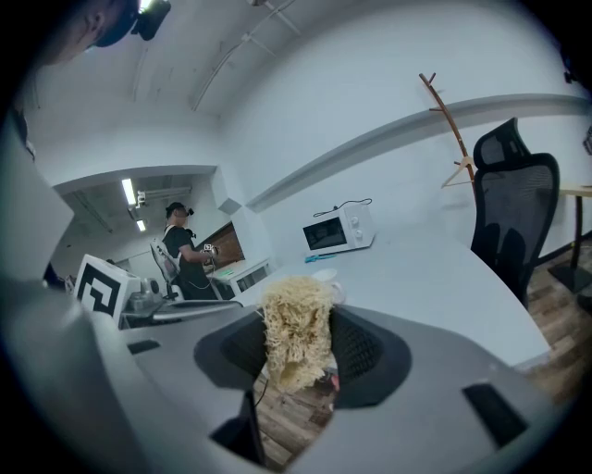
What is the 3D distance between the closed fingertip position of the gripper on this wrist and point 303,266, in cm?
73.6

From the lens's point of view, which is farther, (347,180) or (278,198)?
(278,198)

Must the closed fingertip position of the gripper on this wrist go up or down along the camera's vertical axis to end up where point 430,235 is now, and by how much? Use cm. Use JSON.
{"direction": "up", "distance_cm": 4.8}

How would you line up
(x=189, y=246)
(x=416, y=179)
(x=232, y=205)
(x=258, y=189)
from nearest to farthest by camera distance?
1. (x=416, y=179)
2. (x=189, y=246)
3. (x=258, y=189)
4. (x=232, y=205)

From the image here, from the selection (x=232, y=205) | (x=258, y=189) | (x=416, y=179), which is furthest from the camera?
(x=232, y=205)

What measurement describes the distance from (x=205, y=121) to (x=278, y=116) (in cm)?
133.4

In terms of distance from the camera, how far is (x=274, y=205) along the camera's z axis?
166.1cm

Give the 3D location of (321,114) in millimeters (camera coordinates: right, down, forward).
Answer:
(178, -1025, 964)

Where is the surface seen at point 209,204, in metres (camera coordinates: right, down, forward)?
(-1.816, -0.609, 2.462)

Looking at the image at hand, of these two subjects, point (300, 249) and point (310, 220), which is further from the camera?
point (300, 249)

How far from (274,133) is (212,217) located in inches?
81.08

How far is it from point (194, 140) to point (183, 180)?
6.595ft

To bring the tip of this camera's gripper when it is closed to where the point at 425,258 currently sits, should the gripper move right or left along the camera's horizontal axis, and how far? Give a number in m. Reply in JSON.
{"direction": "right", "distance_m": 0.440}

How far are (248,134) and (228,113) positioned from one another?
74.1 cm

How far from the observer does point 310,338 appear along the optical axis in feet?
0.305

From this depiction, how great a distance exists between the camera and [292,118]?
110.7 centimetres

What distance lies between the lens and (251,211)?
70.50 inches

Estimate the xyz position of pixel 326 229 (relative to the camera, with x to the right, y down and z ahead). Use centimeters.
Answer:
(15.8, -3.3, 82.0)

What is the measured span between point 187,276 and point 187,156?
142.2 centimetres

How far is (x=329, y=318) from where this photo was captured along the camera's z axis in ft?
0.317

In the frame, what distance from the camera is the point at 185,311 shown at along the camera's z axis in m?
0.141

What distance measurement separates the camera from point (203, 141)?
1480 mm

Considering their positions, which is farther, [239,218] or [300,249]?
[239,218]

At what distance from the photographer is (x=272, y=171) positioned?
4.540ft

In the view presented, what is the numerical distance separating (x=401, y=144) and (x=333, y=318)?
128.1 cm

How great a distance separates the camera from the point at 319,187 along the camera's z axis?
129.5 centimetres

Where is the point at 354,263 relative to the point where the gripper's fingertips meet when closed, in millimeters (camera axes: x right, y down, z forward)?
(256, 79, 502)
